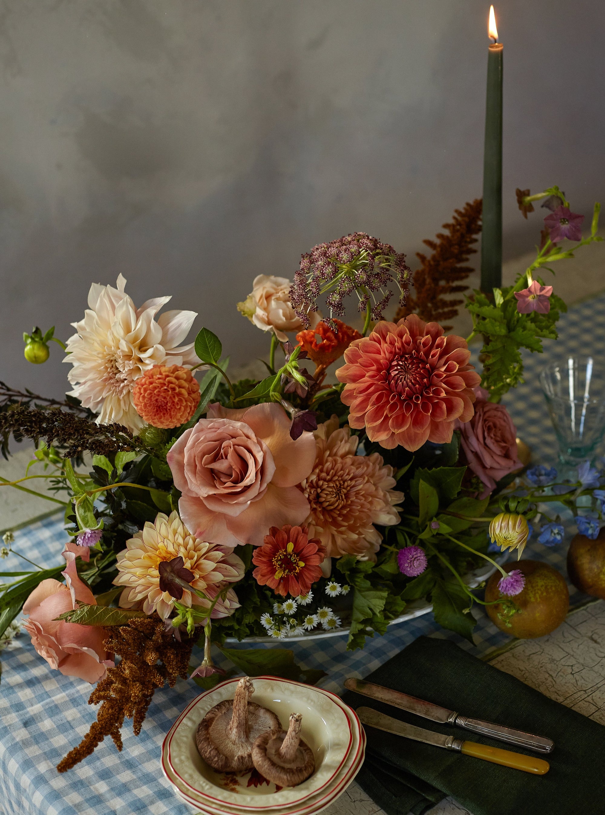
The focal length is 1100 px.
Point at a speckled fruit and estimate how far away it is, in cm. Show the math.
Location: (530, 600)
Opposite edges: (492, 622), (565, 582)
Size in the image = √((565 − 492)² + (622 − 582)²) = 83 px
True size ≈ 8.4 cm
Depth = focal length × true size / size in the image = 1100 × 8.4 / 83 = 111.3 cm
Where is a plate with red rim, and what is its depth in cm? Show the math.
Location: (283, 701)
Opposite edges: (164, 768), (358, 724)
Size in the image = √((358 − 164)² + (768 − 724)²) = 199 px
True size ≈ 17.2 cm
Depth = focal length × true size / size in the image = 1100 × 17.2 / 199 = 95.1 cm
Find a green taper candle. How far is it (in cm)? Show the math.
Location: (493, 169)
Opposite edges: (488, 292), (491, 8)
Size in the image = √((491 − 488)² + (292 − 8)²) = 284 px
True size ≈ 31.1 cm
Depth = focal length × true size / size in the image = 1100 × 31.1 / 284 = 120.5 cm
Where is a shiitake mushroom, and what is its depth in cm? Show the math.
Location: (234, 730)
Opposite edges: (211, 766), (253, 688)
Size in the image = √((253 − 211)² + (766 − 688)²) = 89 px
True size ≈ 7.8 cm
Depth = focal length × true size / size in the image = 1100 × 7.8 / 89 = 96.4 cm
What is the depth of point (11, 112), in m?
1.617
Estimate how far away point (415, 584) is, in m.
1.100
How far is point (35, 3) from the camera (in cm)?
156.1
